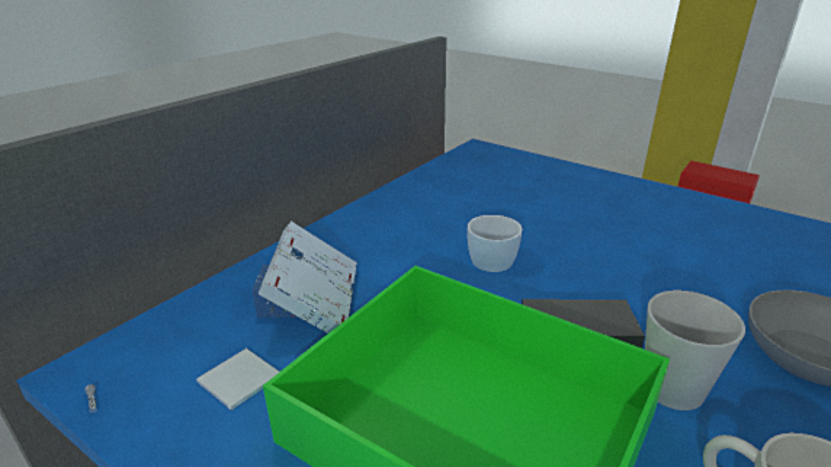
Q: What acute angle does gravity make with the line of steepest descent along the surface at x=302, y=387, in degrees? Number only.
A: 0
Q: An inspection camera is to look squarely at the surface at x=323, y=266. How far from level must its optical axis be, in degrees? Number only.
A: 51
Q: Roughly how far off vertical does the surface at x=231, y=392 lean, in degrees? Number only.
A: 90
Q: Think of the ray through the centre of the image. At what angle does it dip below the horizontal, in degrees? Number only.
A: 29
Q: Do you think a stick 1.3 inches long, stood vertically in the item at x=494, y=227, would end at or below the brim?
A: yep
